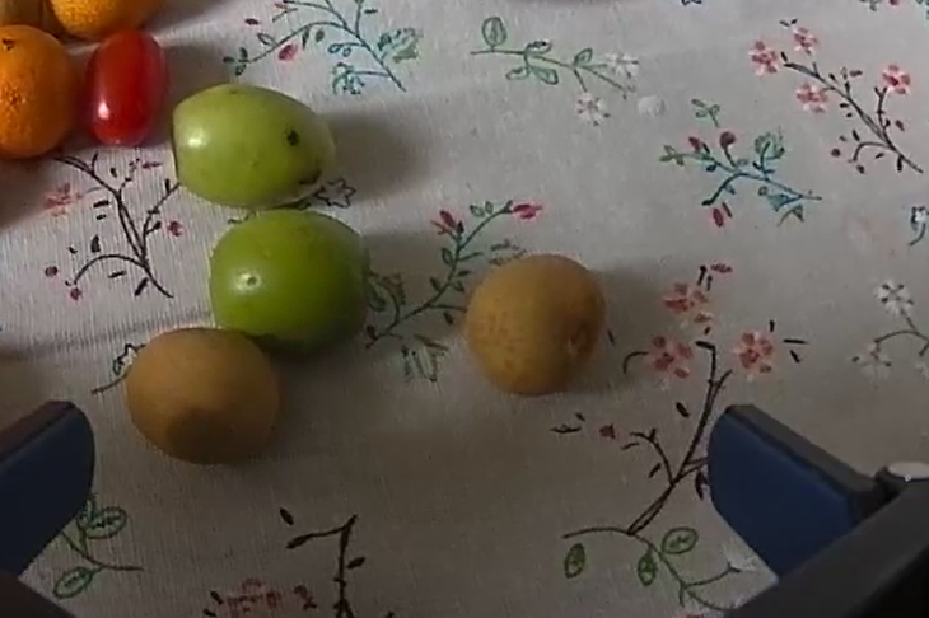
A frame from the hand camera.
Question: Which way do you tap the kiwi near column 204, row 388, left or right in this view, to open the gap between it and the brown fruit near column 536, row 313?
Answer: left

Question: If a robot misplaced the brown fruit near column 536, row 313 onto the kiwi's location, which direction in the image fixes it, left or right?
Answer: right

